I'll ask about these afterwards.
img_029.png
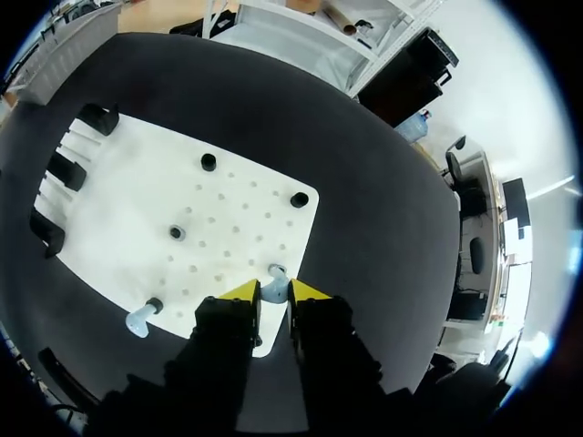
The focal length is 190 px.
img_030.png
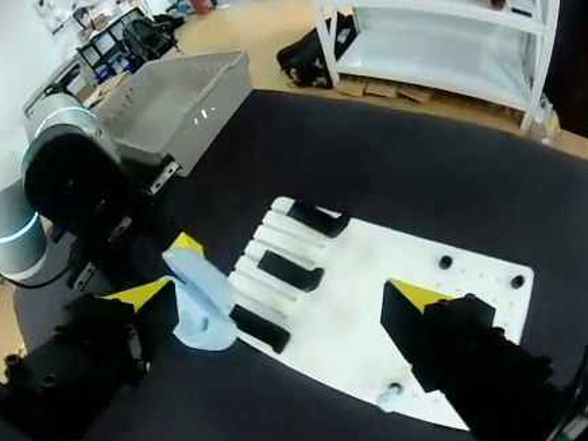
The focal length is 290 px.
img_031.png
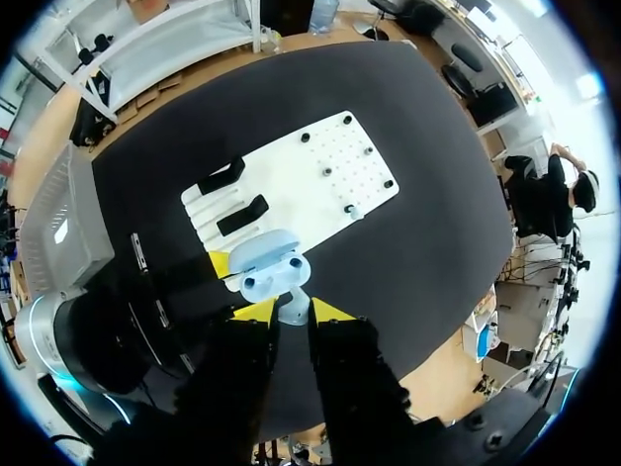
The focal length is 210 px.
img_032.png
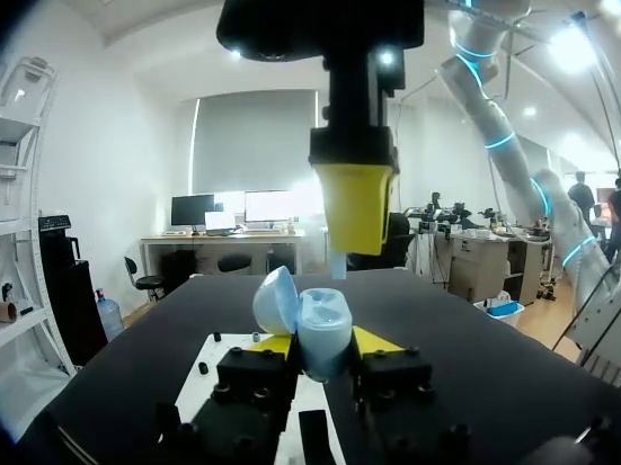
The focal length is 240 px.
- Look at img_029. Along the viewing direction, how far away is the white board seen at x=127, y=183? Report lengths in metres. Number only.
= 0.123
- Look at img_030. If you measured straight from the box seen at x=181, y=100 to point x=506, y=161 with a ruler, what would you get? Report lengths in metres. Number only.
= 0.601
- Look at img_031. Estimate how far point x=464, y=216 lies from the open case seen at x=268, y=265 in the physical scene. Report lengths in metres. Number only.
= 0.411
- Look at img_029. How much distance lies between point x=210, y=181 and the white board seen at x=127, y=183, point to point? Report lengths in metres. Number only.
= 0.076
